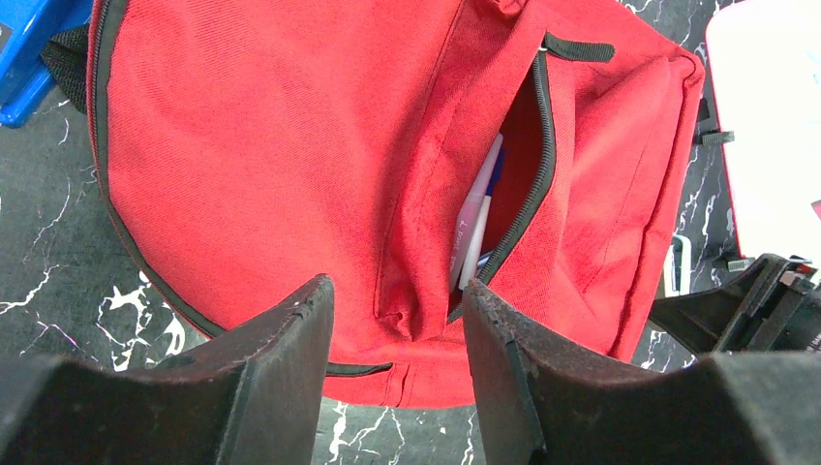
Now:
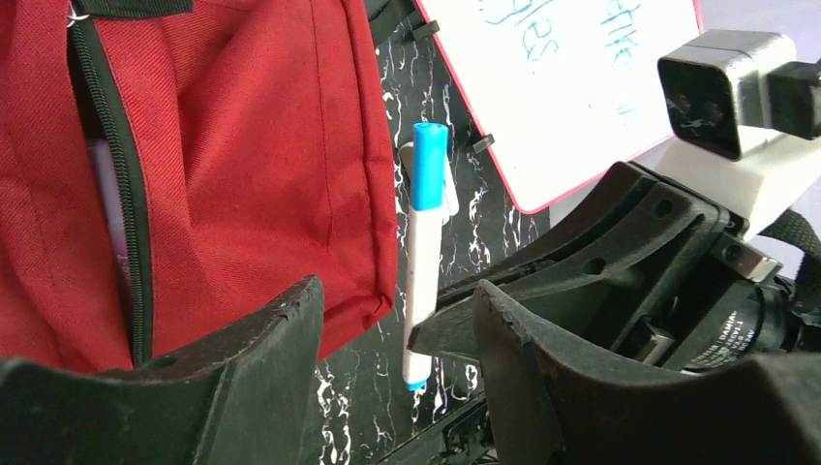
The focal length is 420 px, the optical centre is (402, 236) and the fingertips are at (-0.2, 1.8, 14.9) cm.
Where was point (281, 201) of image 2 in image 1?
[579, 231]
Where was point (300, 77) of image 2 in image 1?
[640, 137]
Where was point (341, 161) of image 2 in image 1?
[629, 221]
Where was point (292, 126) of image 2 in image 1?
[615, 175]
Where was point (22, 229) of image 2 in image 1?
[421, 177]
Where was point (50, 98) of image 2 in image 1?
[497, 96]
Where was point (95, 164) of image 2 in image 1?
[489, 149]
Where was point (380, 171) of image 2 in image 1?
[656, 245]
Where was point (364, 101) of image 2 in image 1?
[668, 177]
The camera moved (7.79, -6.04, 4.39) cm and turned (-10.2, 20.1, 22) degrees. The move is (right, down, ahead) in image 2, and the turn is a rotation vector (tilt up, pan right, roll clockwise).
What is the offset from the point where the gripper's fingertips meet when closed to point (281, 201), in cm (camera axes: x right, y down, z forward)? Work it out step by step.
Same point in image 1: (579, 231)
Lens distortion: small
With the camera's turn undone = (579, 231) rotated by (10.2, -20.1, -22) degrees = (400, 123)
Shift in x = 400 - 281 = 119 px
Pixels from centre = 400 - 402 = -2 px
Depth = (focal length × move right - pixels from centre × move ahead) / shift = (420 × 7.79 - (-2) × 4.39) / 119 = (3271.8 - (-8.78)) / 119 = 3280.58 / 119 = 27.6 cm
Right of the camera = (x - centre x) × depth / focal length = (281 - 402) × 27.6 / 420 = -8.0 cm
Down from the camera = (y - centre y) × depth / focal length = (201 - 236) × 27.6 / 420 = -2.3 cm
From the fingertips = (right, down, depth) - fingertips = (-8.0, -2.3, 27.6) - (-0.2, 1.8, 14.9) = (-7.8, -4.1, 12.7) cm
Between the fingers? no
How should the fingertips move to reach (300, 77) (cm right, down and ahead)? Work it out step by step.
Same point in image 1: (640, 137)
Lens distortion: small
With the camera's turn undone = (640, 137) rotated by (10.2, -20.1, -22) degrees = (421, 17)
Shift in x = 421 - 300 = 121 px
Pixels from centre = 421 - 402 = 19 px
Depth = (focal length × move right - pixels from centre × move ahead) / shift = (420 × 7.79 - 19 × 4.39) / 121 = (3271.8 - 83.41) / 121 = 3188.39 / 121 = 26.4 cm
Right of the camera = (x - centre x) × depth / focal length = (300 - 402) × 26.4 / 420 = -6.4 cm
Down from the camera = (y - centre y) × depth / focal length = (77 - 236) × 26.4 / 420 = -10.0 cm
From the fingertips = (right, down, depth) - fingertips = (-6.4, -10.0, 26.4) - (-0.2, 1.8, 14.9) = (-6.2, -11.8, 11.5) cm
Between the fingers? no
